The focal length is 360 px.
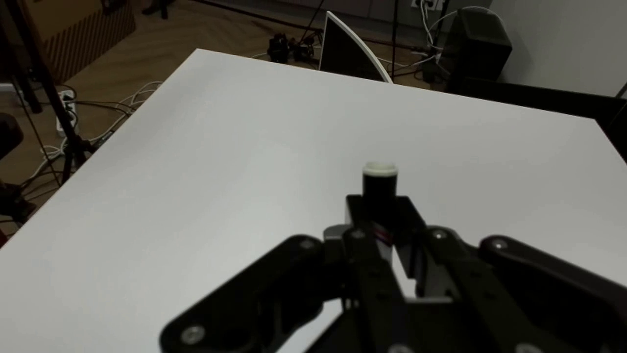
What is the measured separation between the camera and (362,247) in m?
0.120

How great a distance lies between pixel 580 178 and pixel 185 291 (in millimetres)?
586

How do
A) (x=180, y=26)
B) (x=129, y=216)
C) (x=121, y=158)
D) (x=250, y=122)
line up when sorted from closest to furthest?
(x=129, y=216), (x=121, y=158), (x=250, y=122), (x=180, y=26)

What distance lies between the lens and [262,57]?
2.299m

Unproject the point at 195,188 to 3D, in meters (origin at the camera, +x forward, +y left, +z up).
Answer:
(0.455, 0.152, -0.013)

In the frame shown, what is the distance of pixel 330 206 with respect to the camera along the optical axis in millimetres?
459

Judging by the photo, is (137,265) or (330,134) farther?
(330,134)

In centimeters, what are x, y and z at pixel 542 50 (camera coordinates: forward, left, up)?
(155.9, -98.5, 55.5)

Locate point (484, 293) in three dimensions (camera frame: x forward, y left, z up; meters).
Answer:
(0.090, -0.042, -0.029)

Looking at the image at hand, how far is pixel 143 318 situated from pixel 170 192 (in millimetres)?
161

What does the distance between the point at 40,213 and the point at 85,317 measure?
15.3 cm

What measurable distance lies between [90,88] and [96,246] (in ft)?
5.900

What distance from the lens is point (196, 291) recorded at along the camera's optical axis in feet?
1.173

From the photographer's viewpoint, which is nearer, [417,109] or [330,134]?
[330,134]

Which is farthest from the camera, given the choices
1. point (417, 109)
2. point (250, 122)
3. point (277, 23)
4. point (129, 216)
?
point (277, 23)

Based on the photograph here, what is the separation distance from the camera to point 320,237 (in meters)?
0.422

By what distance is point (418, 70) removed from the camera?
2.352m

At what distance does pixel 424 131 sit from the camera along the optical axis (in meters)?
0.601

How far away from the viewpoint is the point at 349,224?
14.9 centimetres

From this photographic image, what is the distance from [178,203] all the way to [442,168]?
1.217 feet

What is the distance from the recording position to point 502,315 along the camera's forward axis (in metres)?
0.080

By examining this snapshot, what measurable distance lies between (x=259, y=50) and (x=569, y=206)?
217.9 cm

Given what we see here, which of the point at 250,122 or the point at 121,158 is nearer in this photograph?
the point at 121,158
